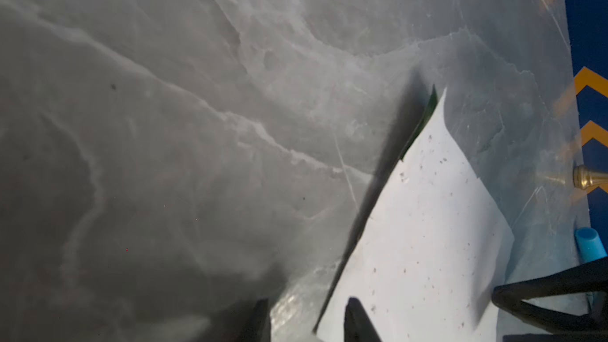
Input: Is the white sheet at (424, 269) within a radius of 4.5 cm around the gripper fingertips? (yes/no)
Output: no
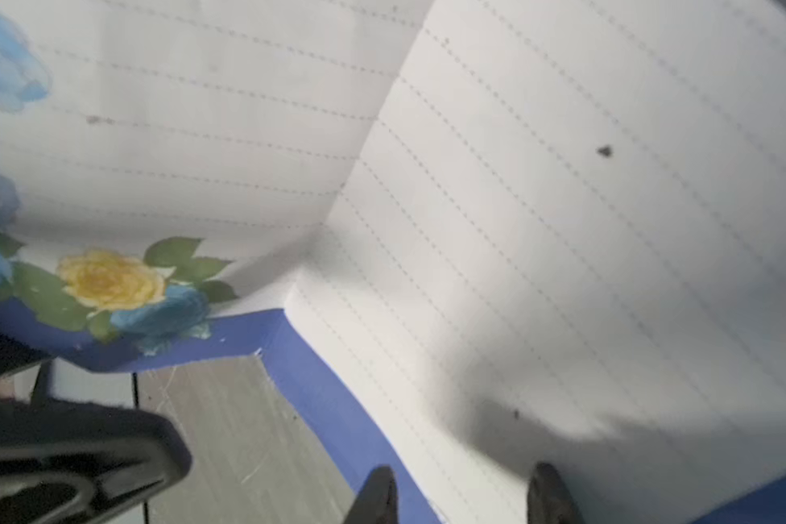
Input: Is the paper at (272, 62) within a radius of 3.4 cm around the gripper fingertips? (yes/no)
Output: no
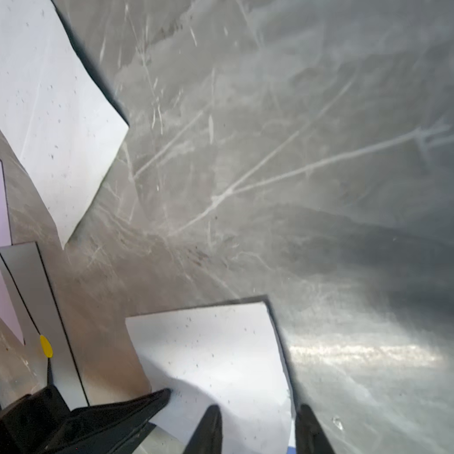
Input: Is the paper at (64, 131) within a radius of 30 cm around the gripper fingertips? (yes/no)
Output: yes
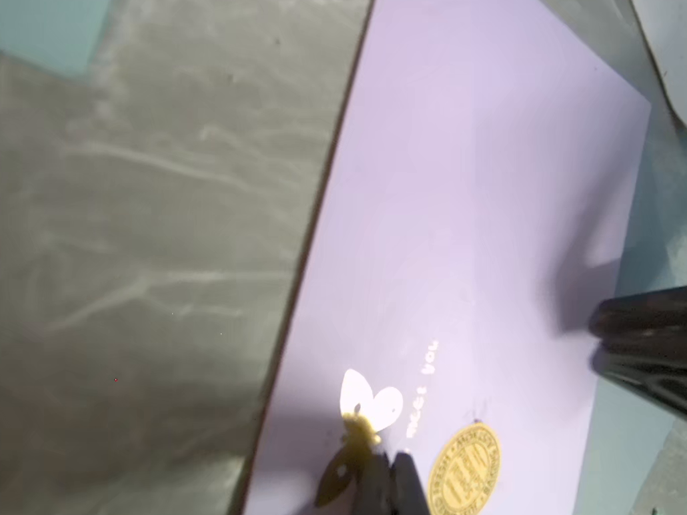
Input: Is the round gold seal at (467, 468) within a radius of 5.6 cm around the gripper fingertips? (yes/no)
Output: yes
